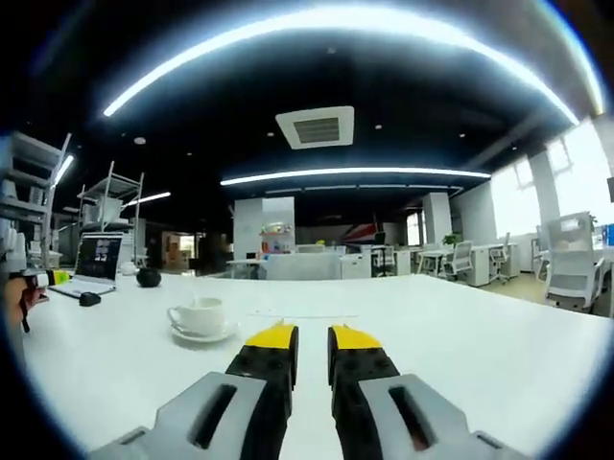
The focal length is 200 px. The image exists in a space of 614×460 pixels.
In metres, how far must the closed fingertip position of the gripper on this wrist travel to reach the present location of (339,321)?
0.345

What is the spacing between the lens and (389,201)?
5.269 m

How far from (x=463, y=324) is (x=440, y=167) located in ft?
14.620

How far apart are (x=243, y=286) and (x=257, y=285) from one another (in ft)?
0.256

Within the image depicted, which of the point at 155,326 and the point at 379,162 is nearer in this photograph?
the point at 155,326

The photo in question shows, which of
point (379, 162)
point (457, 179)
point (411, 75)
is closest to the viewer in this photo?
point (411, 75)

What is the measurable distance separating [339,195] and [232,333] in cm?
517.0

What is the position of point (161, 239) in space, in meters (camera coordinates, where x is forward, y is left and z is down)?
(4.418, 4.092, 0.221)

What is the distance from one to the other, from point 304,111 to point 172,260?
4882 millimetres

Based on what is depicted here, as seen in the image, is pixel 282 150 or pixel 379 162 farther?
pixel 379 162

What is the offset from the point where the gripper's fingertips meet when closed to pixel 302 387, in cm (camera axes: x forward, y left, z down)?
(6.3, 2.2, 13.4)

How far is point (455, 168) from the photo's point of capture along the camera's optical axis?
3.568m

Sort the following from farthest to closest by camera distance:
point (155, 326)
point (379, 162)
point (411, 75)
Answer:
1. point (379, 162)
2. point (411, 75)
3. point (155, 326)

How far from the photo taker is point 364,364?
6.6cm

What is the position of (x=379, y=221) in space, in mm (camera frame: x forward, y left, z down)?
(5209, -1801, -245)

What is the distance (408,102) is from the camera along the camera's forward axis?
190.0 cm

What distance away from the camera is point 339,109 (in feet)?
6.536

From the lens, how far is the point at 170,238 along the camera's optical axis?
4.568m

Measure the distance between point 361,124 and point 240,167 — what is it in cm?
238.6

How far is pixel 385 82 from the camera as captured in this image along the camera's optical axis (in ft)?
5.417

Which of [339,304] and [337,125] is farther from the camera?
[337,125]

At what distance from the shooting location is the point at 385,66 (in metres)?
1.416

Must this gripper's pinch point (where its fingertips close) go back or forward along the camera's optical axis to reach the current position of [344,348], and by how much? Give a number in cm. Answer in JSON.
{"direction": "back", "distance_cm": 4.7}

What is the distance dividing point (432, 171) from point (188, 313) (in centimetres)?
474.0

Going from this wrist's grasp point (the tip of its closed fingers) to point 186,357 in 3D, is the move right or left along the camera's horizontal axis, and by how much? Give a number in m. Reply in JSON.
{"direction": "left", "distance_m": 0.208}

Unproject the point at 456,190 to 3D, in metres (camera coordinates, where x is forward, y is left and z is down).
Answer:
(4.872, -4.320, -1.224)

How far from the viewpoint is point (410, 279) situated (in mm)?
881
